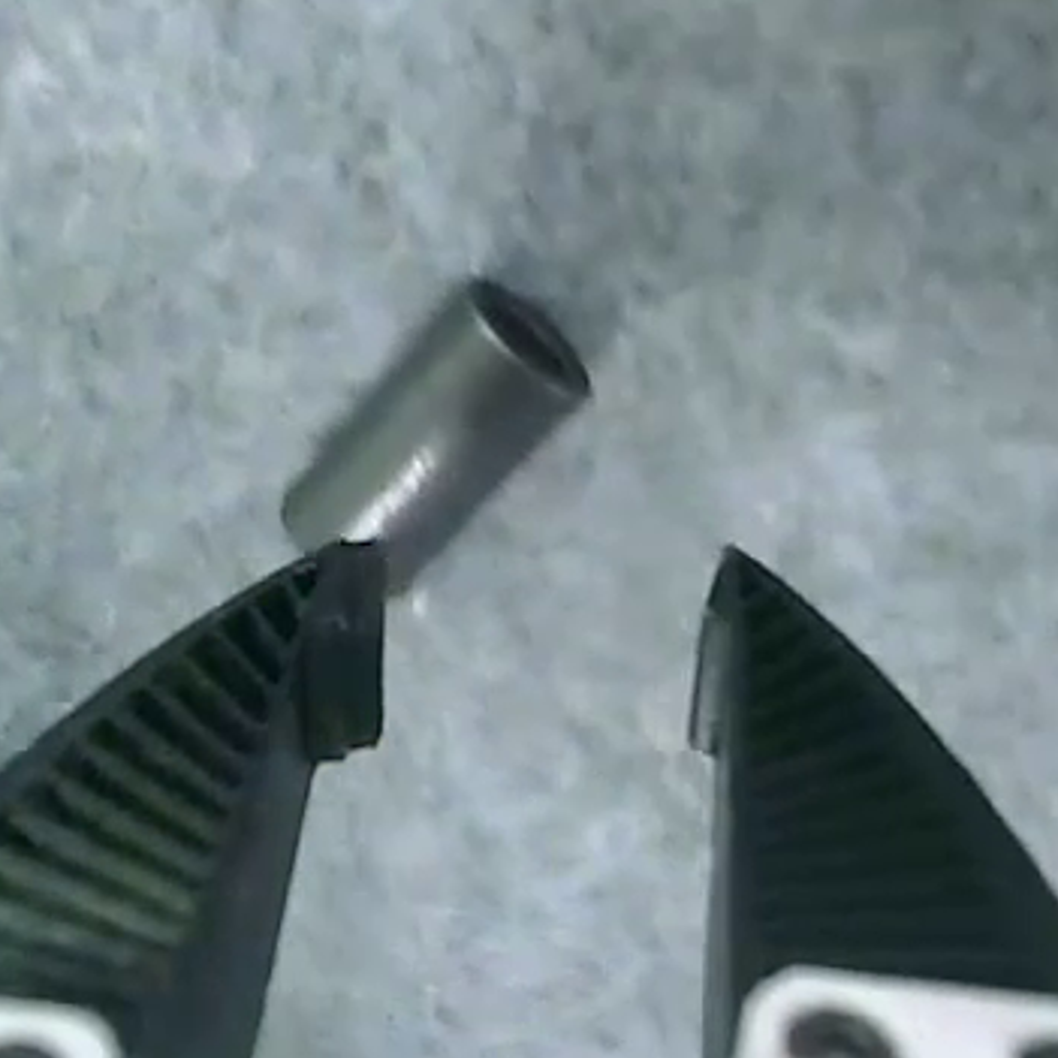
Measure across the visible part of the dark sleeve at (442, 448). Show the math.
Real span ≈ 1.7 cm
Opposite edges: (373, 383), (489, 493)
Span in pixels = √((489 − 373)² + (493 − 383)²) = 160 px
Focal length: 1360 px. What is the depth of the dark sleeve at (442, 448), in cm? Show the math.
Depth = focal length × real span ÷ span in pixels = 1360 × 1.7 ÷ 160 = 14.4 cm
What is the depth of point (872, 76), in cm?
14.2
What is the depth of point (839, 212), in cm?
14.6
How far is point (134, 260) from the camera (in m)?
0.15
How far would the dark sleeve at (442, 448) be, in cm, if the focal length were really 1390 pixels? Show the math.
Depth = focal length × real span ÷ span in pixels = 1390 × 1.7 ÷ 160 = 14.8 cm
